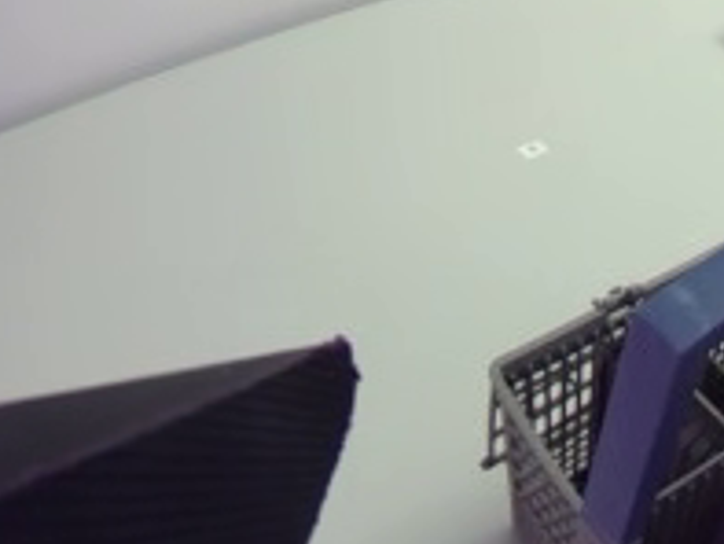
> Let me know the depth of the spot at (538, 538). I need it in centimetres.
32.8 cm
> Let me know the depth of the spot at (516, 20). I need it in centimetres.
68.1 cm
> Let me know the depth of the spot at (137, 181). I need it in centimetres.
58.6 cm
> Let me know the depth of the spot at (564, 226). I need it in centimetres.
49.8 cm
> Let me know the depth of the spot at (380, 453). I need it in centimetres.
40.5 cm
